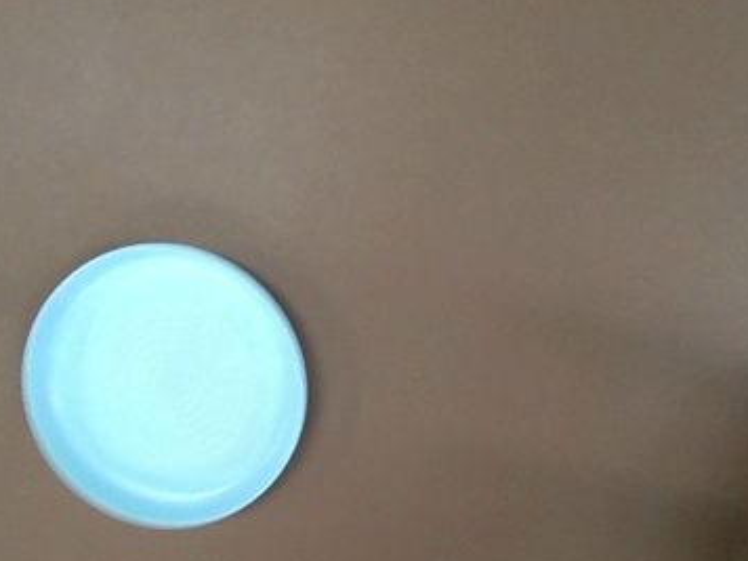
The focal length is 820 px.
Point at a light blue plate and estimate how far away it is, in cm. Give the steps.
Location: (162, 370)
Endpoints: (164, 244), (164, 526)
Span in the image = 526 - 244 = 282 px
Actual span ≈ 18.7 cm
Depth = focal length * actual span / span in the image = 820 * 18.7 / 282 = 54.4 cm
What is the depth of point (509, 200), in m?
0.502
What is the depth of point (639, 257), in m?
0.502
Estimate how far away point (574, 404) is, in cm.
52.4
